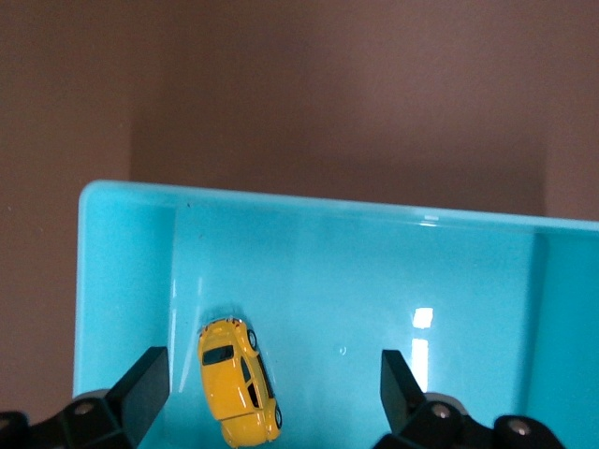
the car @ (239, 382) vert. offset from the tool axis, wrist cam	7.3 centimeters down
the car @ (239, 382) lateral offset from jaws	3.6 centimeters to the left
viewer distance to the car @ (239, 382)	27.7 centimeters
